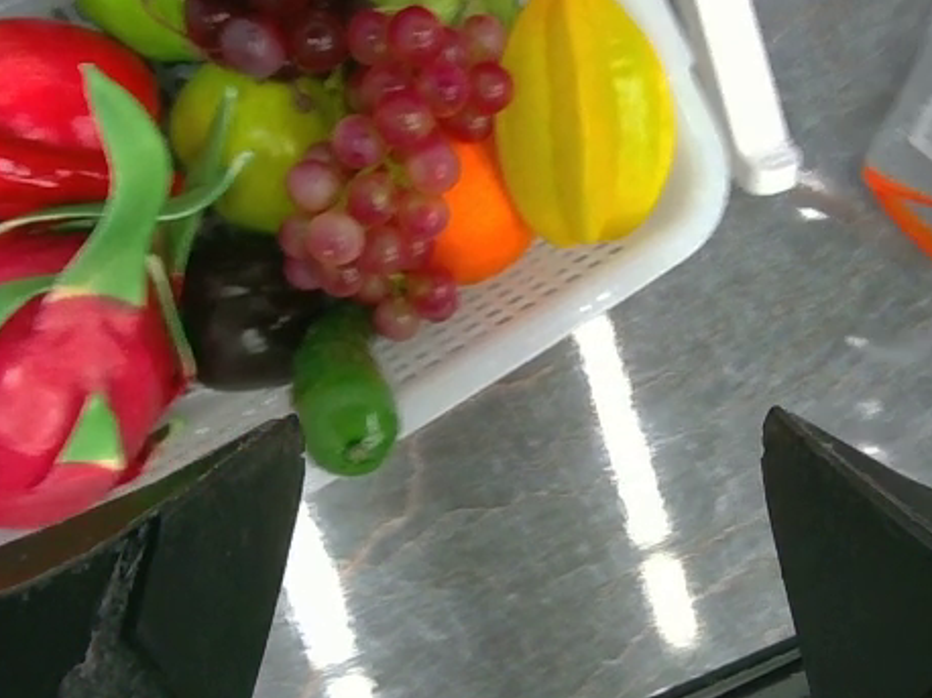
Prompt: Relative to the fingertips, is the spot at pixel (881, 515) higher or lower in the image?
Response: Lower.

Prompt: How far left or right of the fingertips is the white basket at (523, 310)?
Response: Left 0.4 centimetres.

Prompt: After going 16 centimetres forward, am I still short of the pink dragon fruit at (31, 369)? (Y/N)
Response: N.

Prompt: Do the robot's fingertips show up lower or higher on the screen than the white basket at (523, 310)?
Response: Lower.

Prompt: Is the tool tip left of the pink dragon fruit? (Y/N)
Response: N.

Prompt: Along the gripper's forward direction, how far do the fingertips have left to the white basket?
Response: ~11.6 centimetres.

